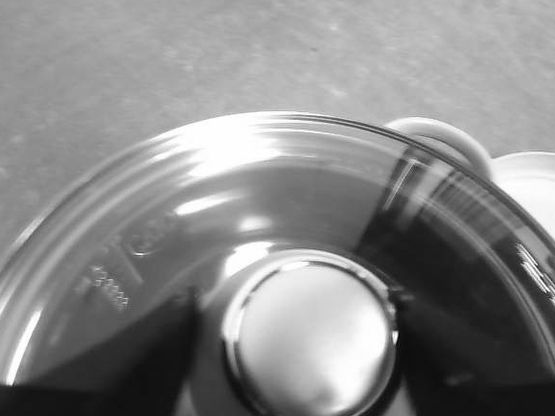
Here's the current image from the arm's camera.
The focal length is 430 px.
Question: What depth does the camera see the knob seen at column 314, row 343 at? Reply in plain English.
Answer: 4.5in.

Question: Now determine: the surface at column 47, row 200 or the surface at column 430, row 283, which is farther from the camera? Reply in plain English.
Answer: The surface at column 47, row 200 is farther.

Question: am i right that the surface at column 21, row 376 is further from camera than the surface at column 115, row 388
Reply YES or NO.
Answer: YES

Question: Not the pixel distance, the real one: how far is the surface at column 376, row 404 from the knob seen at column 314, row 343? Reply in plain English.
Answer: My estimate is 0.8in.

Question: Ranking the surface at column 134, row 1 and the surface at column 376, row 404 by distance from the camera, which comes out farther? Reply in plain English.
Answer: Probably the surface at column 134, row 1.

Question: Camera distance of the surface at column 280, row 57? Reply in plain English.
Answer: Depth: 16.8in.

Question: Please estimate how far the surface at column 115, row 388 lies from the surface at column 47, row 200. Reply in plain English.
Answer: Roughly 11.8in in a straight line.

